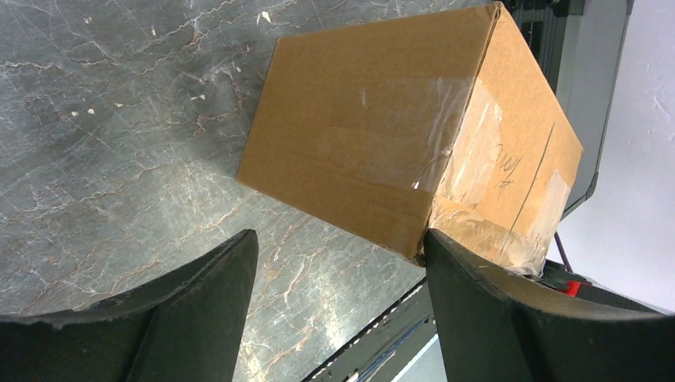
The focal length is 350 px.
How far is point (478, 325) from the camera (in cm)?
8.7
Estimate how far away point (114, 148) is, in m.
0.193
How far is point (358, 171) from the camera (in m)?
0.164
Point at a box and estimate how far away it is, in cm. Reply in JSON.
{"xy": [413, 138], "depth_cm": 14.6}
